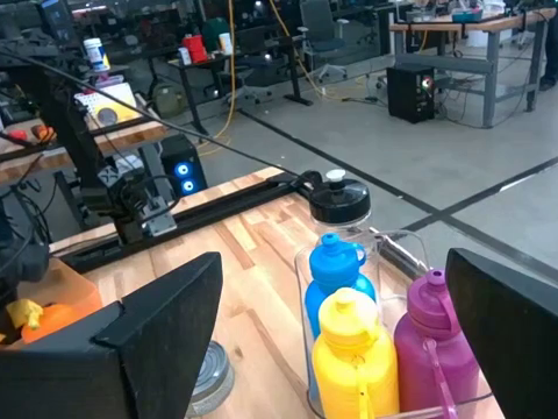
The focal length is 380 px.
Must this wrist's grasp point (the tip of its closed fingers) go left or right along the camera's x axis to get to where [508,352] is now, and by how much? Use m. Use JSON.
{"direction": "right", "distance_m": 0.030}

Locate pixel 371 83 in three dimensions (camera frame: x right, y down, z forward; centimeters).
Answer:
(114.9, -156.4, 463.6)

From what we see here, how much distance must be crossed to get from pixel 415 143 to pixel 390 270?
2.852 meters

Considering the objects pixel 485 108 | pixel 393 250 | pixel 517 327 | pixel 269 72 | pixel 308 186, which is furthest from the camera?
pixel 269 72

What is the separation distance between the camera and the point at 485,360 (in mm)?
86

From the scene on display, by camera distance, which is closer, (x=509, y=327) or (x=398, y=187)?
(x=509, y=327)

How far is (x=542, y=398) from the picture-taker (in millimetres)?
67

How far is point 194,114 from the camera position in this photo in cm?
403.0

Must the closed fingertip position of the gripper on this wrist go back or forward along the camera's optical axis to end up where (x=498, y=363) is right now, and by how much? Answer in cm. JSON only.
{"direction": "back", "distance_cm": 2.7}

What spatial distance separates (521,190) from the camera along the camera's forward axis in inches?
91.11

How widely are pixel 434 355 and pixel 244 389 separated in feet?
0.872

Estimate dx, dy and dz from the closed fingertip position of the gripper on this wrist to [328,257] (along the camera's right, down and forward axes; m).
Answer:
(0.028, 0.027, 0.247)

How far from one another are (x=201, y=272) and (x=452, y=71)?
11.834 feet

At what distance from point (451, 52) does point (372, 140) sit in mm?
1047

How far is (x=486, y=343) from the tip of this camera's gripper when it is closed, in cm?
4.0

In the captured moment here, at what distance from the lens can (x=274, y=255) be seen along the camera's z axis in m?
0.693

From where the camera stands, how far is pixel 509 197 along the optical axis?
2278 mm

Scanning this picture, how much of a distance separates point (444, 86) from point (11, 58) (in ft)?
11.053

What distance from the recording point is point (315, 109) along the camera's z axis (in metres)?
4.452

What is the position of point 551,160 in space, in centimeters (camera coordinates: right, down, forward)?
(194.3, -35.3, 255.3)

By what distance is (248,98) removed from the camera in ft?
15.747

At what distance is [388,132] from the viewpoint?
3.531m

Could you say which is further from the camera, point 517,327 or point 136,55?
point 136,55

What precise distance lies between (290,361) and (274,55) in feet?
13.573

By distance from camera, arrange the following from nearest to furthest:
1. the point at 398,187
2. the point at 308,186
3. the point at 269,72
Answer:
the point at 308,186 → the point at 398,187 → the point at 269,72

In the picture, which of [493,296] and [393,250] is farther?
[393,250]

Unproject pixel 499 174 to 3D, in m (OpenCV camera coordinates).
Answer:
(1.526, -0.246, 2.516)
